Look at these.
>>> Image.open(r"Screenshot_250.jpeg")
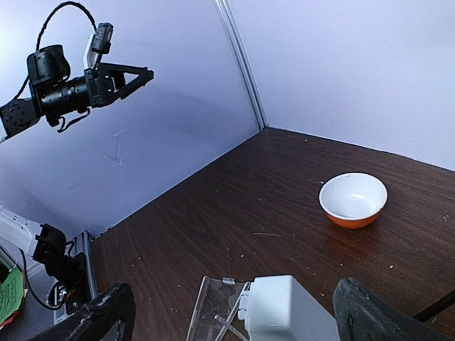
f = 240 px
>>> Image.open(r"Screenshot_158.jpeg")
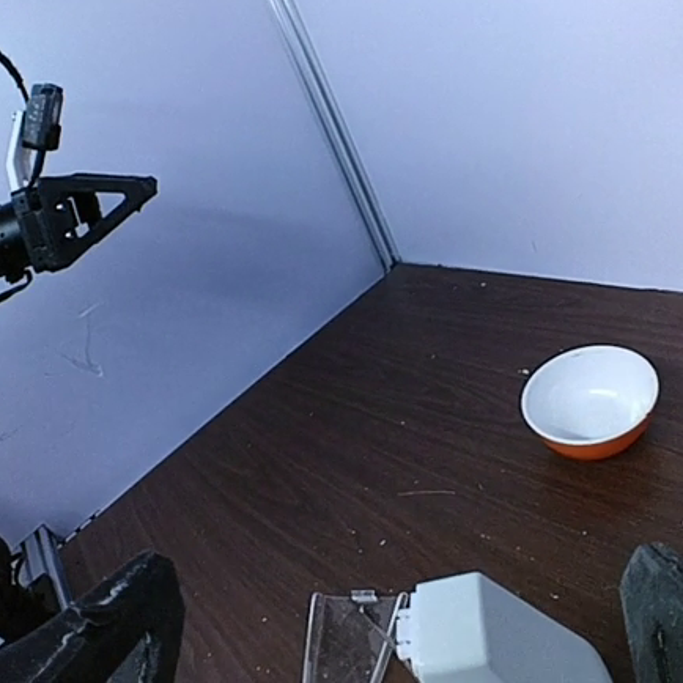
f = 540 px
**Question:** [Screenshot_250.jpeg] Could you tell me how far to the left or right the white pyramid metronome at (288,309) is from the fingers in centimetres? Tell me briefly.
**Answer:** It's 3.1 centimeters right.

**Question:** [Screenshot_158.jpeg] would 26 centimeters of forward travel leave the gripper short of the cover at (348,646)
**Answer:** no

